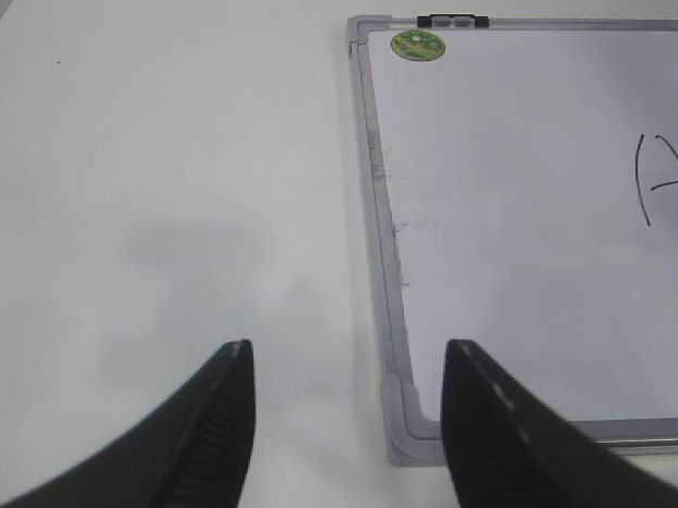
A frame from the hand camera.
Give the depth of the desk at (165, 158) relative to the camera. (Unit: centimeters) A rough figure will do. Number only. 44
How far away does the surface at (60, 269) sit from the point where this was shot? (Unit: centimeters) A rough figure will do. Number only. 37
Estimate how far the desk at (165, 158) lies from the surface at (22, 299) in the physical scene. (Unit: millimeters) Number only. 151
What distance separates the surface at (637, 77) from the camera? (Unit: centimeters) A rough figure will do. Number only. 51
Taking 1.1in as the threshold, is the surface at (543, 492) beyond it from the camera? yes
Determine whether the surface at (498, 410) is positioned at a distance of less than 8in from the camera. yes
